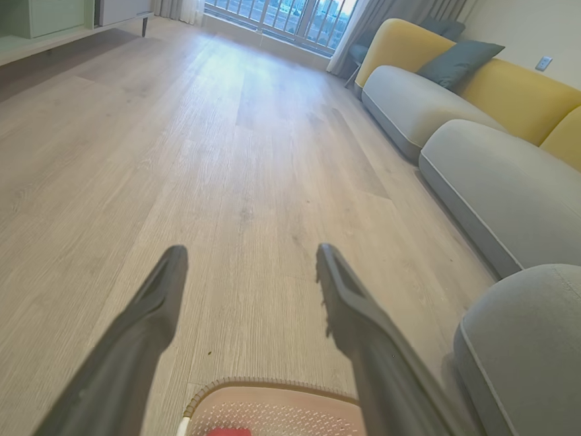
* **camera range to the spot at pixel (490, 64) (centimetres):** 235
* **camera range to the spot at pixel (531, 80) (centimetres):** 200
* **camera range to the spot at pixel (480, 59) (centimetres):** 239
